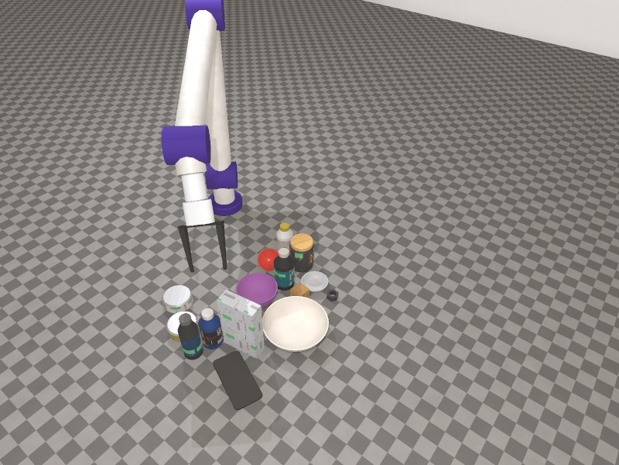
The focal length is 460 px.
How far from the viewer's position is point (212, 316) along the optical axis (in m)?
1.184

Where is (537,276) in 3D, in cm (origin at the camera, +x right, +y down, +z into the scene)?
(73.3, 14.1, 147.4)

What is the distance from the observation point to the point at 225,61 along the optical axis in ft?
8.983

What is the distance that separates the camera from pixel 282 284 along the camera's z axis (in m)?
1.387

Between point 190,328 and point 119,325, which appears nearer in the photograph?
point 190,328

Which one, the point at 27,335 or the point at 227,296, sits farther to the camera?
the point at 27,335

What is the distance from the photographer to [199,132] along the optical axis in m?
1.104

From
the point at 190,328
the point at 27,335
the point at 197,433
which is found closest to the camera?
the point at 197,433

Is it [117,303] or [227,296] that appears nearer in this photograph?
[227,296]

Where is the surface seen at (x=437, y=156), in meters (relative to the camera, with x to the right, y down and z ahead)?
(0.557, -0.328, 1.995)

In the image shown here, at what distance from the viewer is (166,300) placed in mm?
1324

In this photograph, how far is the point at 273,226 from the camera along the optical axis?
1.628 metres

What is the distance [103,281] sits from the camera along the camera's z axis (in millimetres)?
1419

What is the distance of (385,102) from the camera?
7.792 ft

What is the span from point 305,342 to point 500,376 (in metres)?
0.521

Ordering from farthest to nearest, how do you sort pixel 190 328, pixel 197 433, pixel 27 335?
pixel 27 335 > pixel 190 328 > pixel 197 433

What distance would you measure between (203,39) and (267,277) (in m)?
0.700

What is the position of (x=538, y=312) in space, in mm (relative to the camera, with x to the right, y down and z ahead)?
(682, 238, 1363)

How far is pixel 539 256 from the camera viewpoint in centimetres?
154.4

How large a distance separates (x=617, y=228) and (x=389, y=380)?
1.097 m

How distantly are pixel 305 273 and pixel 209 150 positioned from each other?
0.493 meters

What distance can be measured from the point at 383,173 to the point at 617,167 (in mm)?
1020

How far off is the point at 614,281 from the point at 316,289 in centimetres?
95.6
